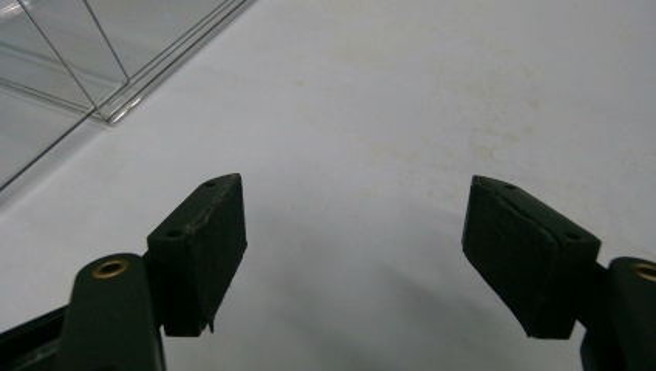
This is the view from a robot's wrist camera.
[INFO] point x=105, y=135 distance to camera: 0.166 m
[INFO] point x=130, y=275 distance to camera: 0.061 m
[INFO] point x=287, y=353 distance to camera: 0.109 m
